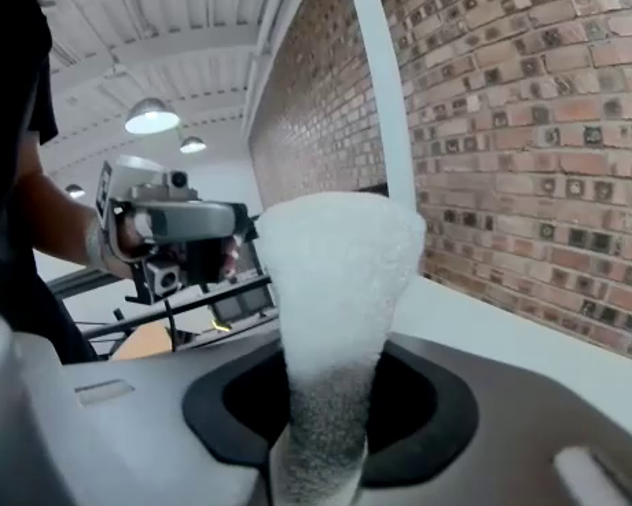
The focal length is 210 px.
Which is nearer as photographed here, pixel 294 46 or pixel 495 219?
pixel 495 219

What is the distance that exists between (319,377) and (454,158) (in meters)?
0.696

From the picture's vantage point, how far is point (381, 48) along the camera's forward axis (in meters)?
0.420

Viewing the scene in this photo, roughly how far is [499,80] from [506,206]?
0.342 m

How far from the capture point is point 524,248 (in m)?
0.404

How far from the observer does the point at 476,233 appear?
1.768 ft

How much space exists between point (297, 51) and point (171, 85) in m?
2.083

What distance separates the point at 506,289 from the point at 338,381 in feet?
2.302

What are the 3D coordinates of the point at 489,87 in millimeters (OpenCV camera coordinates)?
(444, -421, 323)

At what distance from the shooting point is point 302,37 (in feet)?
3.215

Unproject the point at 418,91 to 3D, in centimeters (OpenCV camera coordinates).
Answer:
(33.7, -54.1, 52.2)

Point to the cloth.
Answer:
(331, 293)

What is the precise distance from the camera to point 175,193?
0.621 feet

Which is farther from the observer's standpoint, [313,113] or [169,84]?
[169,84]

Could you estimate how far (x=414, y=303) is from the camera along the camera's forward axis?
439 millimetres

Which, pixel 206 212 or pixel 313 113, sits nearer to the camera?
pixel 206 212

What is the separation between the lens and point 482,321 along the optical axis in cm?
31.8

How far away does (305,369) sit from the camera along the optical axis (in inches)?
3.32
